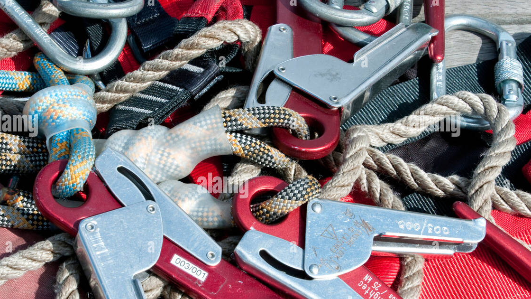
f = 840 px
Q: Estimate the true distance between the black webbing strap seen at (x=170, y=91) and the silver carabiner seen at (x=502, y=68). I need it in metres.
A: The vector from the black webbing strap seen at (x=170, y=91) to the silver carabiner seen at (x=502, y=68) has a length of 0.184 metres.
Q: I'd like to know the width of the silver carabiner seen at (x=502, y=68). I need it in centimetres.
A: From the image, the width of the silver carabiner seen at (x=502, y=68) is estimated at 6.1 centimetres.
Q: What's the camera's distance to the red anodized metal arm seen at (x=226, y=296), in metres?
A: The distance between the lens and the red anodized metal arm seen at (x=226, y=296) is 0.374 metres.
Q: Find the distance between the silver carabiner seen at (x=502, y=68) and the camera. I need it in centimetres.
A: The camera sees the silver carabiner seen at (x=502, y=68) at a depth of 46.0 centimetres.
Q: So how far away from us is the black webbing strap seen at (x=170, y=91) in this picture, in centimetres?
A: The black webbing strap seen at (x=170, y=91) sits 42.9 centimetres from the camera.
